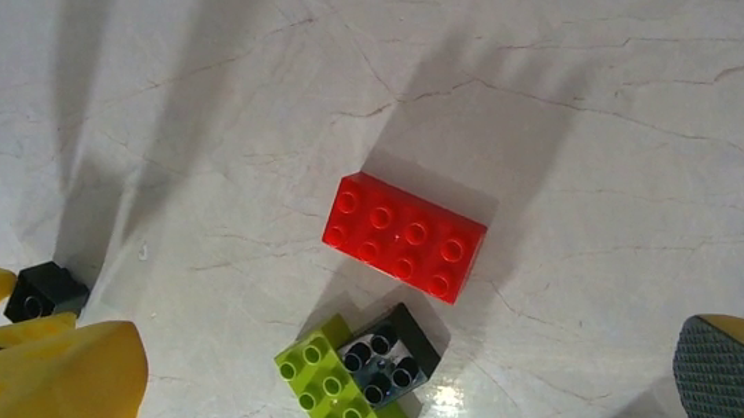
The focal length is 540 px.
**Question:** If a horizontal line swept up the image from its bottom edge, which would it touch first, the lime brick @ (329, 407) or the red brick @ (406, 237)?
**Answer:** The lime brick

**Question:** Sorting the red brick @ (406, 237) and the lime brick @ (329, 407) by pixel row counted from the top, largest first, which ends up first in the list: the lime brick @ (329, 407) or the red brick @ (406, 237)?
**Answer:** The lime brick

